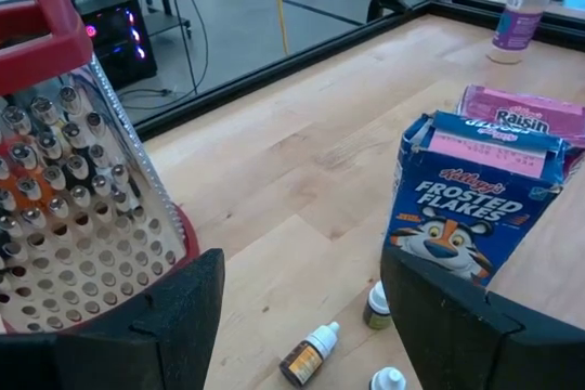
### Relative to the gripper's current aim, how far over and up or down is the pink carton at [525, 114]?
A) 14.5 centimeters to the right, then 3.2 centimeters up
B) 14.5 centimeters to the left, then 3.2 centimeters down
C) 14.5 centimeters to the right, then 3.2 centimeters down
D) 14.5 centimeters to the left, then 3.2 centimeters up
A) 14.5 centimeters to the right, then 3.2 centimeters up

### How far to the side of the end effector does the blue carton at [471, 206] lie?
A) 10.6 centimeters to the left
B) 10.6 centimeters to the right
B) 10.6 centimeters to the right

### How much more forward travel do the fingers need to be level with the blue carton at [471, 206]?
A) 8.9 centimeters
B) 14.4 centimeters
A) 8.9 centimeters

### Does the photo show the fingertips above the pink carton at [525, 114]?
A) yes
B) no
B) no

